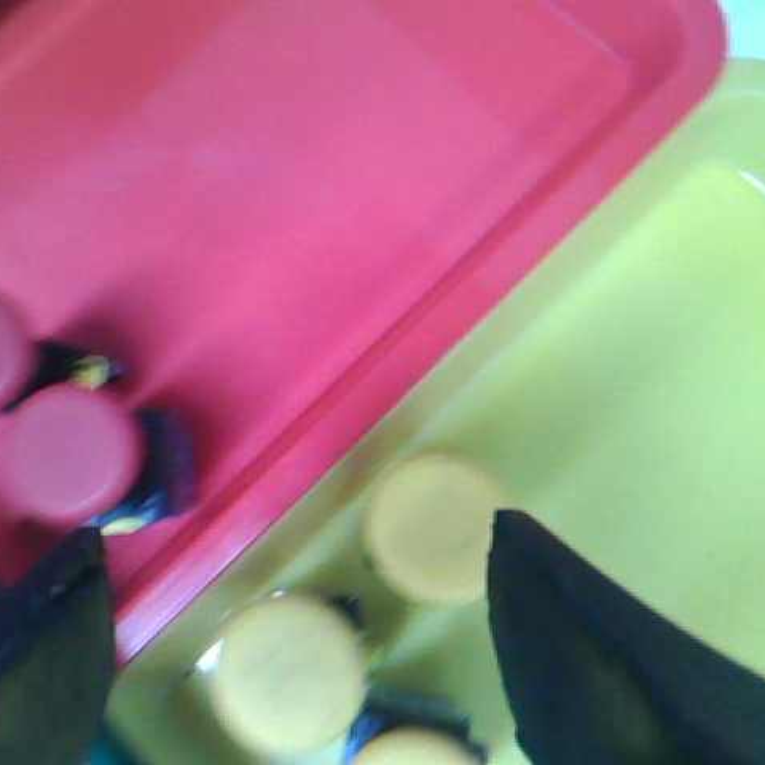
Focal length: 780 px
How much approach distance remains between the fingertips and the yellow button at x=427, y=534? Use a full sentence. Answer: In the gripper's forward direction, the gap from the tips to the yellow button at x=427, y=534 measures 7.4 centimeters.
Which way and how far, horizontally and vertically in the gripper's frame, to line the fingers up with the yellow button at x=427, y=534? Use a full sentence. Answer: The sideways and vertical offset from the gripper's axis to the yellow button at x=427, y=534 is 3.1 centimeters right and 4.0 centimeters down.
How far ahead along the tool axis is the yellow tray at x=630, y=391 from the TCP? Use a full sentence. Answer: The remaining forward travel before the fingers are even with the yellow tray is 15.5 centimeters.
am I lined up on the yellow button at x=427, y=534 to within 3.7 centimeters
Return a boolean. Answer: False
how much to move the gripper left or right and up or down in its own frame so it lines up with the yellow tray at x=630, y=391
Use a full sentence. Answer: The sideways and vertical offset from the gripper's axis to the yellow tray at x=630, y=391 is 11.3 centimeters right and 3.3 centimeters down.
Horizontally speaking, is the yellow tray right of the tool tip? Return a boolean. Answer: True
